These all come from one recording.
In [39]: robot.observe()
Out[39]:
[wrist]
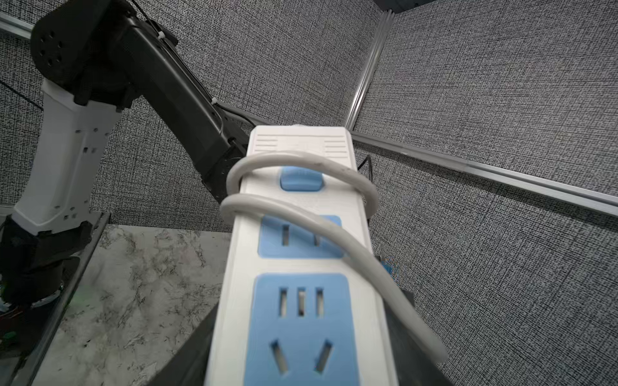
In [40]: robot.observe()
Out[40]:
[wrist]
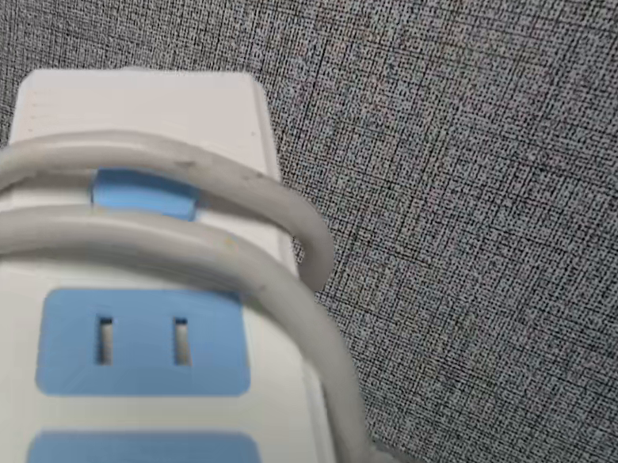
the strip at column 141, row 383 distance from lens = 7.8 cm
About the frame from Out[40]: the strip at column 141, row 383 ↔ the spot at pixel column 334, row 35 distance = 47.6 cm
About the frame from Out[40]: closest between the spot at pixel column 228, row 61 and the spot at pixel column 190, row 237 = the spot at pixel column 190, row 237
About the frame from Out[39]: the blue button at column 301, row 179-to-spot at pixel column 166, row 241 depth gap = 53.5 cm
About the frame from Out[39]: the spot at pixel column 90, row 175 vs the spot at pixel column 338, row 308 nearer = the spot at pixel column 338, row 308
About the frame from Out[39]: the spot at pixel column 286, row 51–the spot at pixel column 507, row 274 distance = 85.1 cm
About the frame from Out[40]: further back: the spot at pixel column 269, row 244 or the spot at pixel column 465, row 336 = the spot at pixel column 465, row 336
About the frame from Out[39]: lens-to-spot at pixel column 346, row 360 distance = 6.7 cm
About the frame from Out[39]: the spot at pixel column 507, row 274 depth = 47.1 cm
